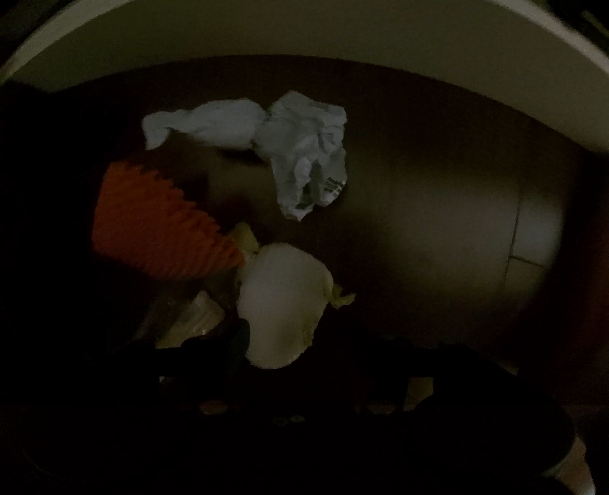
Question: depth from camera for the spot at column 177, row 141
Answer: 18.0 cm

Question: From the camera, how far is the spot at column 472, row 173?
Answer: 14.9 cm

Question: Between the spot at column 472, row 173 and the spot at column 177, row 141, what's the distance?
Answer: 20.4 cm

